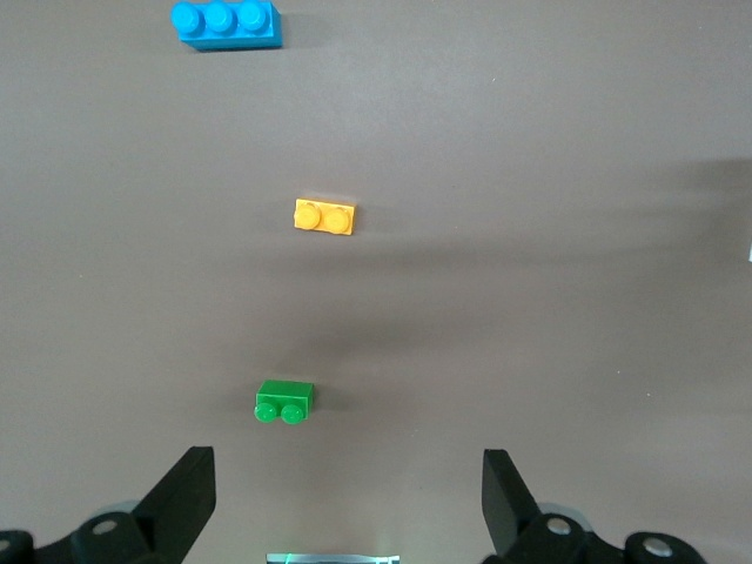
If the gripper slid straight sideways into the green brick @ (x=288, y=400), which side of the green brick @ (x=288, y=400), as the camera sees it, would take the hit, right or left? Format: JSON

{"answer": "right"}

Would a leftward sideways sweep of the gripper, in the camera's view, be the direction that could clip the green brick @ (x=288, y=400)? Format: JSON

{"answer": "yes"}

